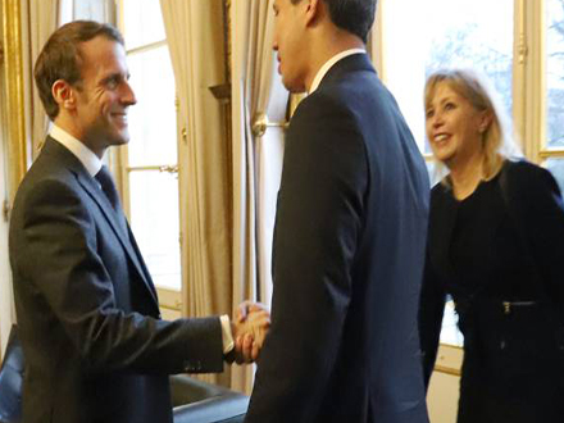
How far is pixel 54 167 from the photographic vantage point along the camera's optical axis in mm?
1737

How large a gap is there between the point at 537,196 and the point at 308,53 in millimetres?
748

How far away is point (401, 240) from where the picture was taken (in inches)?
53.6

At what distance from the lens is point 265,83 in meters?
3.43

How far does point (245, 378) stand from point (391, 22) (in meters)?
1.55

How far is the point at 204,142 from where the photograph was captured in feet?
12.4

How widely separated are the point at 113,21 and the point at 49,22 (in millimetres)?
364

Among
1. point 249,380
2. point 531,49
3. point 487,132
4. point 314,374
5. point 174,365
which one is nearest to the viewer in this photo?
point 314,374

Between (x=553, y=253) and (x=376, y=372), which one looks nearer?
(x=376, y=372)

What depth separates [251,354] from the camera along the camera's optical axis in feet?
5.58

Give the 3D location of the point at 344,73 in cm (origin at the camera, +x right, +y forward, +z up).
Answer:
(10, 135, 22)

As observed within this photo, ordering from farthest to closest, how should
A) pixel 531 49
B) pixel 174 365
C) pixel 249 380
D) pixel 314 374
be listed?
pixel 249 380
pixel 531 49
pixel 174 365
pixel 314 374

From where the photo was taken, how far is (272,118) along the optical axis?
11.4 feet

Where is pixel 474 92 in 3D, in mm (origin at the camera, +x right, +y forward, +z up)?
(467, 2076, 287)

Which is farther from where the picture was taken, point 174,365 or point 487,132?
point 487,132

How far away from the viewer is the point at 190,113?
3882 mm

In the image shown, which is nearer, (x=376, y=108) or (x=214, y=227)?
(x=376, y=108)

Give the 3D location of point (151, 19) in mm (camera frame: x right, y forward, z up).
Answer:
(-723, 4855, 1065)

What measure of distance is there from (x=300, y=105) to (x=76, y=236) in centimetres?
57

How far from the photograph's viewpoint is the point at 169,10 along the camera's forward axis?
4.06 meters

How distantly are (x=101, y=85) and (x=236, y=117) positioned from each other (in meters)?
1.73

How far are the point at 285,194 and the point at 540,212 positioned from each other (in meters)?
0.82

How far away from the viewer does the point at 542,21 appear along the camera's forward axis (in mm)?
2630
